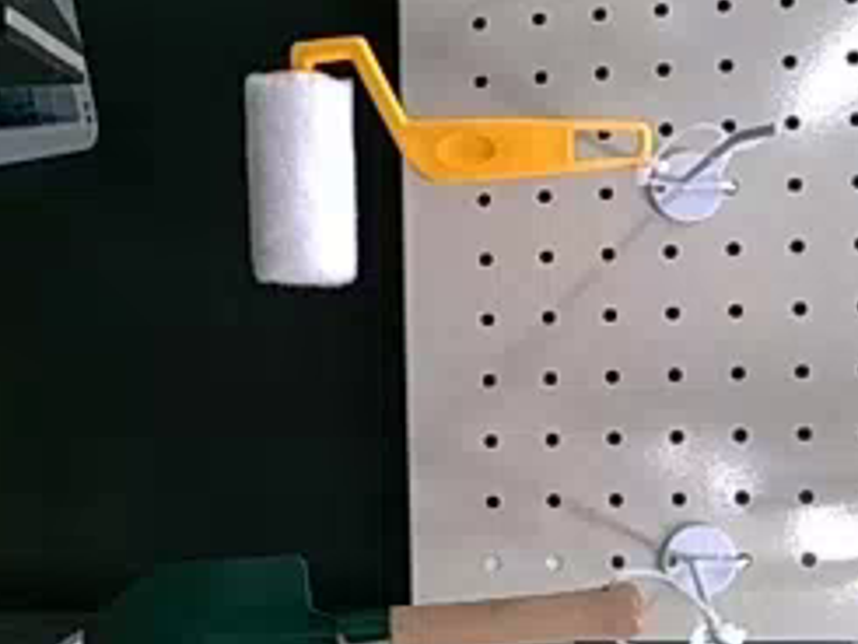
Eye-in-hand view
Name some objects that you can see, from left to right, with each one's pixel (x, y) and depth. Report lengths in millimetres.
- yellow paint roller: [302, 197]; 290 mm
- metal pegboard hook: [691, 187]; 351 mm

